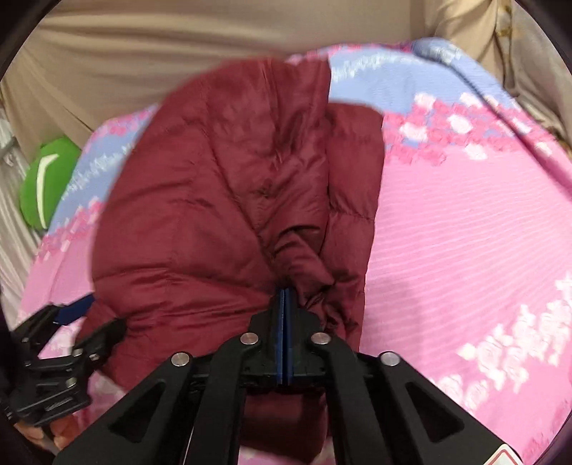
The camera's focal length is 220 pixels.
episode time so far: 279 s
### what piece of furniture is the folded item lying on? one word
Bed

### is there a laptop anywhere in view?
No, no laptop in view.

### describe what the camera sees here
A black gripper reaches over a folded, shiny dark red garment lying on a bed with a pink and blue floral sheet.

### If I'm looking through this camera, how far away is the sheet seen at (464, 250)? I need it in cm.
13.6

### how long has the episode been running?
It has been running for 279 s.

